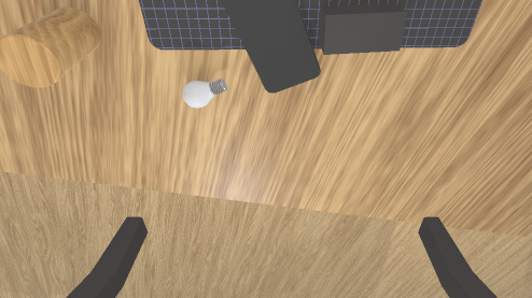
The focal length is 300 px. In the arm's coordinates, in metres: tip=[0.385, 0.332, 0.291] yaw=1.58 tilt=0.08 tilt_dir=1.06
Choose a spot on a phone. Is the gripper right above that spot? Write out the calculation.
Phone: at (268, 19)
Spot straight below the gripper: (268, 16)
Gap right in the picture ≈ 0.000 m
Gap up in the picture ≈ -0.003 m
Picture right, in the arm's axes = (cos(yaw), sin(yaw)) = (cos(1.58), sin(1.58)) = (-0.009, 1.000)
Picture up, in the arm's axes = (-sin(yaw), cos(yaw)) = (-1.000, -0.009)
Move = gap right * picture right + gap up * picture up = 0.000 * (-0.009, 1.000) + (-0.003) * (-1.000, -0.009) = (0.003, 0.000) m
Target = tip + move = (0.385, 0.332) + (0.003, 0.000) = (0.388, 0.332) m
Length of the move = sqrt(0.003^2 + 0.000^2) = 0.003 m
Lined up (within 0.02 m)? 0.003 < 0.02, so yes
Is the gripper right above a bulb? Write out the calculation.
Bulb: at (203, 91)
Spot straight below the gripper: (268, 16)
Gap right in the picture ≈ -0.083 m
Gap up in the picture ≈ -0.084 m
Picture right, in the arm's axes = (cos(yaw), sin(yaw)) = (cos(1.58), sin(1.58)) = (-0.009, 1.000)
Picture up, in the arm's axes = (-sin(yaw), cos(yaw)) = (-1.000, -0.009)
Move = gap right * picture right + gap up * picture up = -0.083 * (-0.009, 1.000) + (-0.084) * (-1.000, -0.009) = (0.085, -0.082) m
Target = tip + move = (0.385, 0.332) + (0.085, -0.082) = (0.470, 0.250) m
Length of the move = sqrt(0.085^2 + (-0.082)^2) = 0.118 m
Lined up (within 0.02 m)? 0.118 >= 0.02, so no
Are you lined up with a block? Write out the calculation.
Block: at (361, 28)
Spot straight below the gripper: (268, 16)
Gap right in the picture ≈ 0.101 m
Gap up in the picture ≈ -0.007 m
Picture right, in the arm's axes = (cos(yaw), sin(yaw)) = (cos(1.58), sin(1.58)) = (-0.009, 1.000)
Picture up, in the arm's axes = (-sin(yaw), cos(yaw)) = (-1.000, -0.009)
Move = gap right * picture right + gap up * picture up = 0.101 * (-0.009, 1.000) + (-0.007) * (-1.000, -0.009) = (0.006, 0.101) m
Target = tip + move = (0.385, 0.332) + (0.006, 0.101) = (0.391, 0.433) m
Length of the move = sqrt(0.006^2 + 0.101^2) = 0.101 m
Lined up (within 0.02 m)? 0.101 >= 0.02, so no
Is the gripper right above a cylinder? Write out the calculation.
Cylinder: at (47, 46)
Spot straight below the gripper: (268, 16)
Gap right in the picture ≈ -0.195 m
Gap up in the picture ≈ 0.000 m
Picture right, in the arm's axes = (cos(yaw), sin(yaw)) = (cos(1.58), sin(1.58)) = (-0.009, 1.000)
Picture up, in the arm's axes = (-sin(yaw), cos(yaw)) = (-1.000, -0.009)
Move = gap right * picture right + gap up * picture up = -0.195 * (-0.009, 1.000) + 0.000 * (-1.000, -0.009) = (0.002, -0.195) m
Target = tip + move = (0.385, 0.332) + (0.002, -0.195) = (0.387, 0.137) m
Length of the move = sqrt(0.002^2 + (-0.195)^2) = 0.195 m
Lined up (within 0.02 m)? 0.195 >= 0.02, so no
